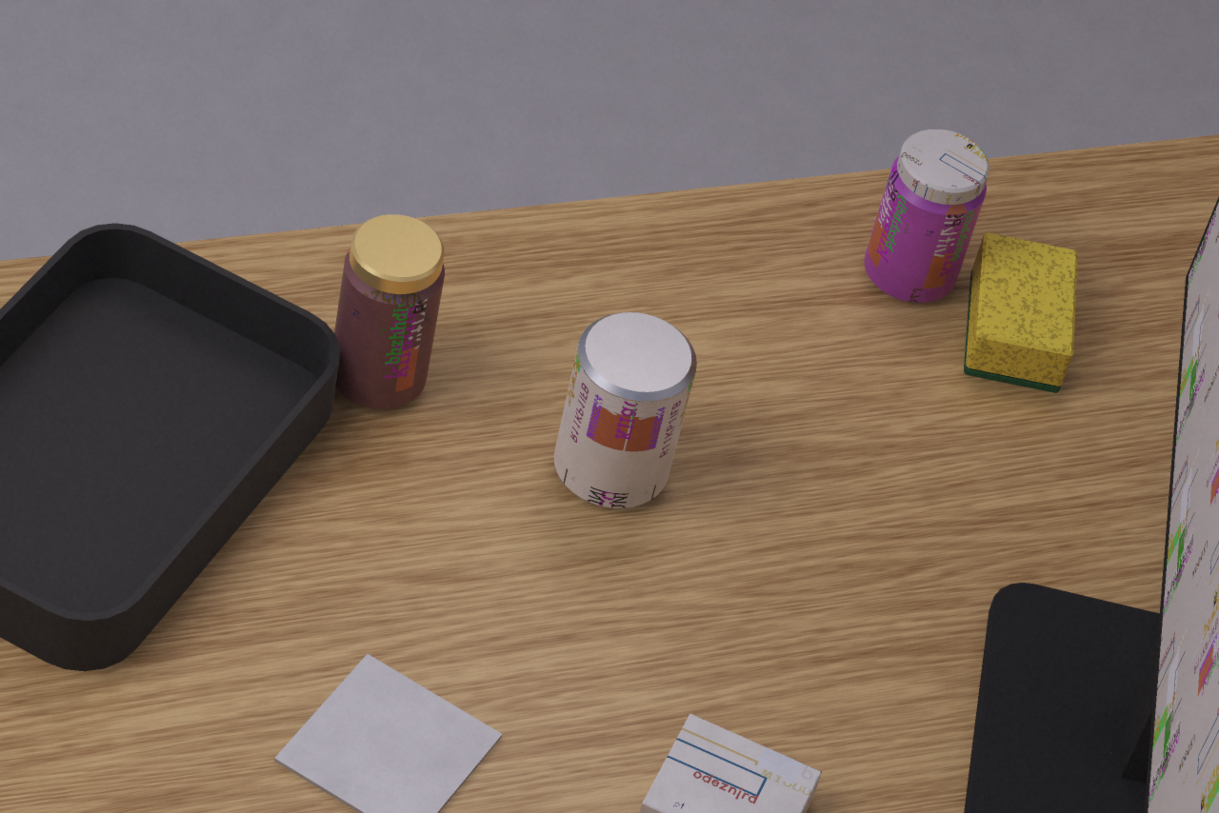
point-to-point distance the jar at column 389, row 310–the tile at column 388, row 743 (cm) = 28
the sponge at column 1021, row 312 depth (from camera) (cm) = 224
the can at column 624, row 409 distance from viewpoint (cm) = 204
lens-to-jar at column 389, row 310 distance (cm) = 207
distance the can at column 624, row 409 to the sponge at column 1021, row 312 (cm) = 33
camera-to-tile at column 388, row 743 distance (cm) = 196
